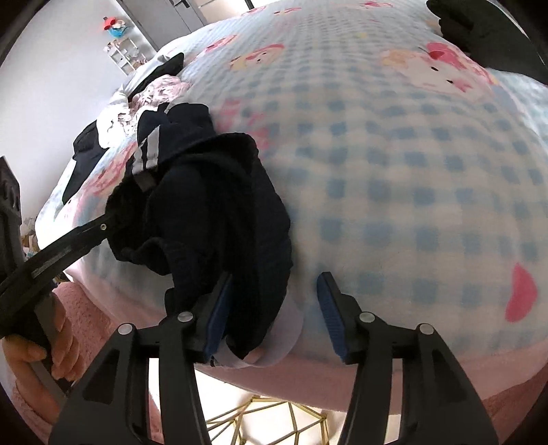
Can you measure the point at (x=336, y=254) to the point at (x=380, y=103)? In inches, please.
Approx. 5.4 in

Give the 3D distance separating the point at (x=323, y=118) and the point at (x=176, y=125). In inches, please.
Approx. 5.0 in

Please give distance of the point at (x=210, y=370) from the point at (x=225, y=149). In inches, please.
Approx. 6.4 in

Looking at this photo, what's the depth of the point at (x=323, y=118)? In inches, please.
Approx. 6.2 in

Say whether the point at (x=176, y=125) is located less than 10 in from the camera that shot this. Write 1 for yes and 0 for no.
1

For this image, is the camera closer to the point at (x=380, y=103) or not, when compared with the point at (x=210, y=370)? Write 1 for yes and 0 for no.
0

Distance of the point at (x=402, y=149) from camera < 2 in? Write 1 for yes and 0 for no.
0

